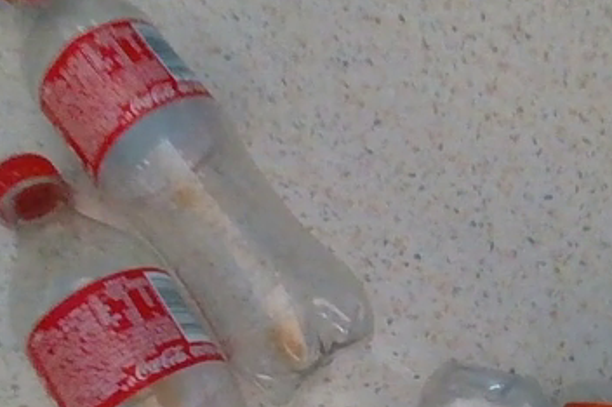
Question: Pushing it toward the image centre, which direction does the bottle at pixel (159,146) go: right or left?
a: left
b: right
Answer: b

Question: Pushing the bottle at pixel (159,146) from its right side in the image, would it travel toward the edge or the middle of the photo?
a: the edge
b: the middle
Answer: a

